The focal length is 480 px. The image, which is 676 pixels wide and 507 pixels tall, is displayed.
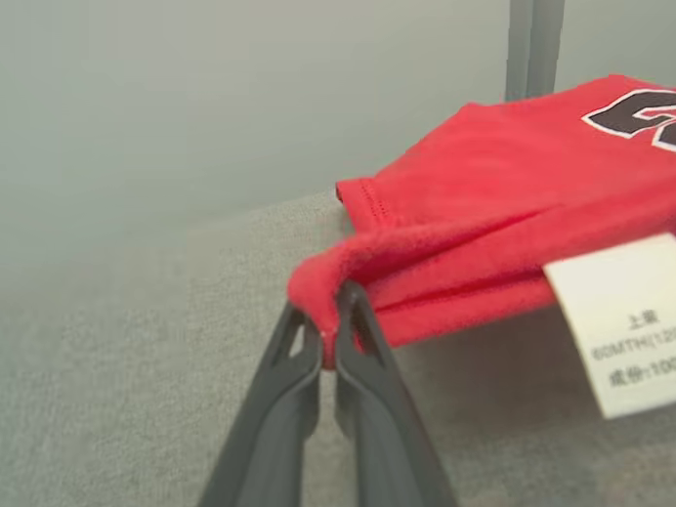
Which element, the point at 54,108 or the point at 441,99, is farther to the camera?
the point at 441,99

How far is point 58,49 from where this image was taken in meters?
0.463

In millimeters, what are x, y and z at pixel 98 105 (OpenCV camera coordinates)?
(-258, -159, 502)

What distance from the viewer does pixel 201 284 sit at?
0.266m

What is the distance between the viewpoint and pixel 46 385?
0.748ft

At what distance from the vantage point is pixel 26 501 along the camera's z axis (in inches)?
6.98

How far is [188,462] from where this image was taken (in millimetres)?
176

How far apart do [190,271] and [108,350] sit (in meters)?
0.066

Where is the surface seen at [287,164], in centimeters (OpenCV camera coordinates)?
(-6.3, -11.0, 59.3)

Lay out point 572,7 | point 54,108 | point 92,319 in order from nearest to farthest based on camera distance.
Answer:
point 92,319, point 54,108, point 572,7

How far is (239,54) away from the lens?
0.509 m

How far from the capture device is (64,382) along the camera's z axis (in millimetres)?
226

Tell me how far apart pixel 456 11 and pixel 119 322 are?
1.590ft

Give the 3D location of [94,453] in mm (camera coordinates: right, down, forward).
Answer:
(-101, 83, 188)

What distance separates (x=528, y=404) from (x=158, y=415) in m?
0.147

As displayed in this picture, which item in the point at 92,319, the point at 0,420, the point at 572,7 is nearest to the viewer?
the point at 0,420

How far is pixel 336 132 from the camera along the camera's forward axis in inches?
23.01

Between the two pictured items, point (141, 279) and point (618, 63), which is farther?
point (618, 63)

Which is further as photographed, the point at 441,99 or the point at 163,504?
the point at 441,99

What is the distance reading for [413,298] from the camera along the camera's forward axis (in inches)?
4.45

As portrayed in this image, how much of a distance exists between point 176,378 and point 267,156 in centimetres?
40.9

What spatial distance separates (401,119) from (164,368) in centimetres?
46.2

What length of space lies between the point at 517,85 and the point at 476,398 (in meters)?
0.530
